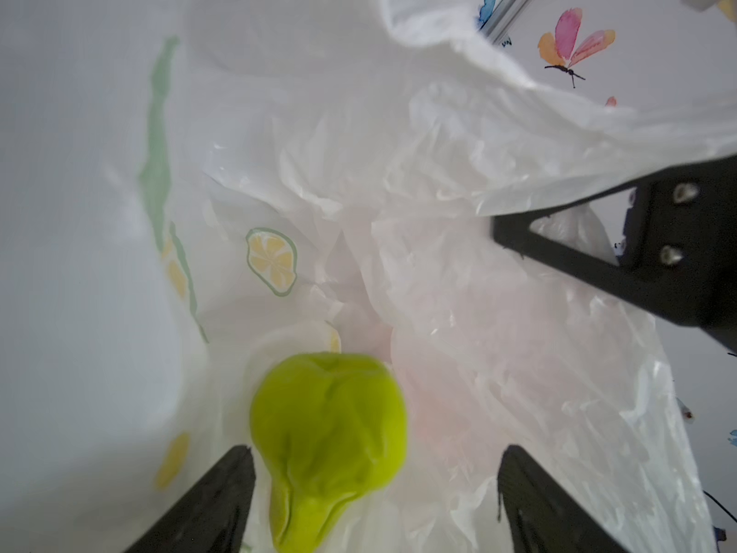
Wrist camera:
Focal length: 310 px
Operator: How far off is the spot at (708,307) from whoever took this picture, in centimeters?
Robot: Roughly 9.9 cm.
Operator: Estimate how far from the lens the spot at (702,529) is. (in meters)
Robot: Roughly 0.128 m.
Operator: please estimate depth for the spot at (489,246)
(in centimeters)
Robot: Roughly 14.8 cm.
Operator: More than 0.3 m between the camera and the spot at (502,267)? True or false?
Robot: False.
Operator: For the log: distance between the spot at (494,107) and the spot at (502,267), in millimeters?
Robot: Roughly 80 mm.
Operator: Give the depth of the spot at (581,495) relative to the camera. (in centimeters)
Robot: Roughly 14.4 cm.
